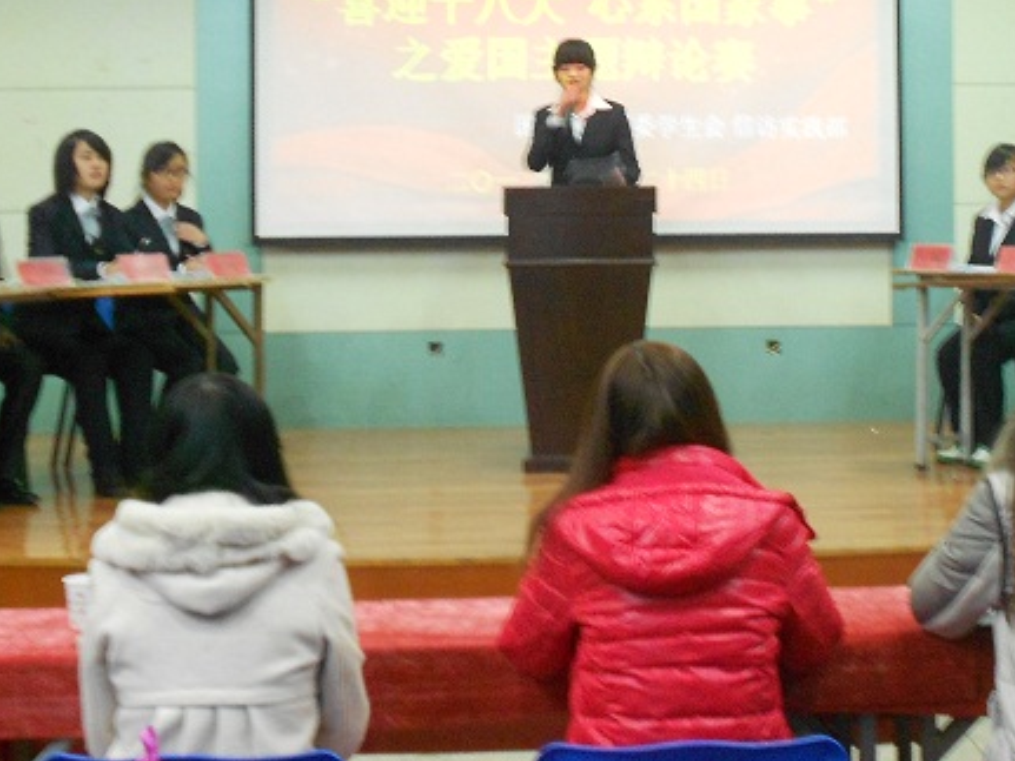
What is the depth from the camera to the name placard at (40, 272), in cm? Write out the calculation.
Edges: (16, 274), (72, 273)
Real size across the line of sight: about 19.8 cm
Size in the image = sqrt((72 - 16)^2 + (274 - 273)^2) = 56 px
Focal length: about 1990 px
Depth = focal length * real size / size in the image = 1990 * 19.8 / 56 = 703.6 cm
